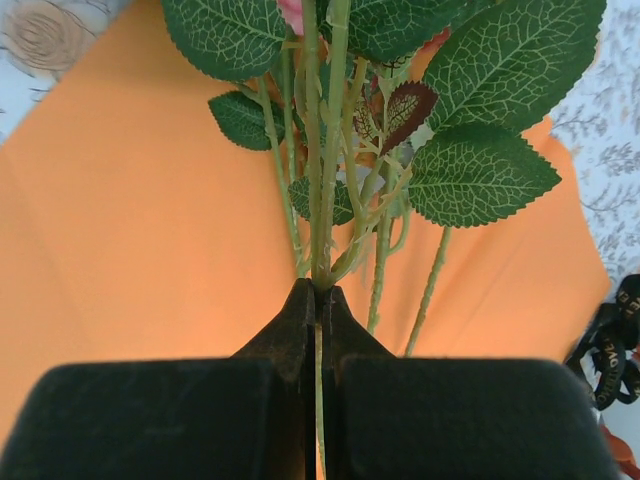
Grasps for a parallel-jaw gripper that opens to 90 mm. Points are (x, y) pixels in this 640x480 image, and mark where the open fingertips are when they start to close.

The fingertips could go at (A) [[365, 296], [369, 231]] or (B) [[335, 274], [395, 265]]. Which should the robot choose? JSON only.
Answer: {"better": "B", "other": "blocked"}

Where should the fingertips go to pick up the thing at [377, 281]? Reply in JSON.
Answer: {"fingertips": [[342, 273], [389, 267]]}

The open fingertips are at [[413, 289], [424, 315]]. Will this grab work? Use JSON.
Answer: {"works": false, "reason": "slips"}

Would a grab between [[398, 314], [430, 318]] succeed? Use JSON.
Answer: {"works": true}

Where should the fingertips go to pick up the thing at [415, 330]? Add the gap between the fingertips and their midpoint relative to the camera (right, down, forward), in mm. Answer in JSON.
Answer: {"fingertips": [[406, 305], [429, 307]], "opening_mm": 27, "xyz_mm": [80, 52, 308]}

